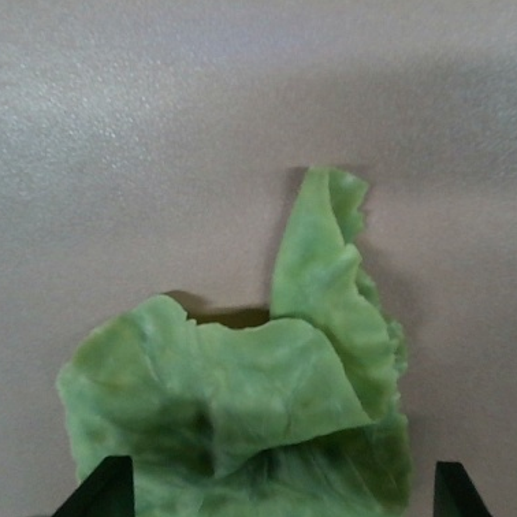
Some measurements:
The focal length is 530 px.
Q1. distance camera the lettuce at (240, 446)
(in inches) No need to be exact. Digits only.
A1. 6

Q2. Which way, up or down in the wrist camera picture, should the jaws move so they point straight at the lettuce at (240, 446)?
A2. up

